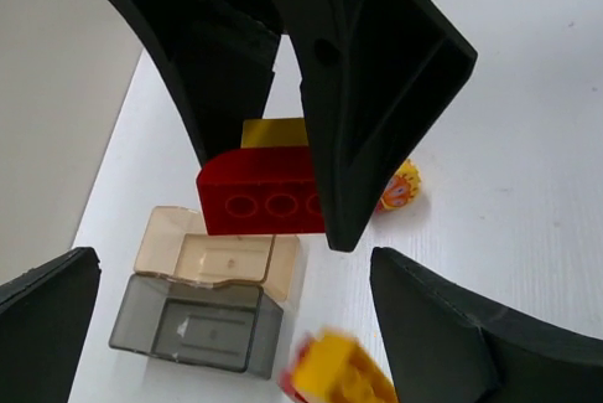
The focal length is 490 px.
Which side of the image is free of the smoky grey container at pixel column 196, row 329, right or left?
Right
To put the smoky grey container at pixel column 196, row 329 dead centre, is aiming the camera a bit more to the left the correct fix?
Yes
